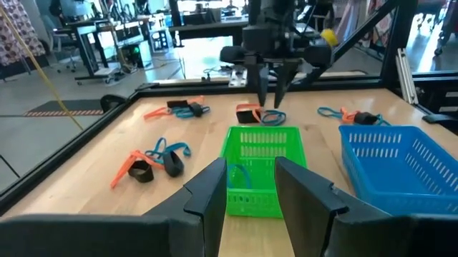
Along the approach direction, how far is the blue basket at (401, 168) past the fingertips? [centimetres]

Approximately 21.0 cm.

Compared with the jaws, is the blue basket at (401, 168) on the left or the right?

Right.

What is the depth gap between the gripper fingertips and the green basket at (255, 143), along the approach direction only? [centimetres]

Approximately 26.1 cm.

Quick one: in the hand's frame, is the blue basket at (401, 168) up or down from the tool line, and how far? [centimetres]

11.5 cm down.

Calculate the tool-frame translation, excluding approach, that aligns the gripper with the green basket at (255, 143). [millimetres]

29 mm to the right; 98 mm down.

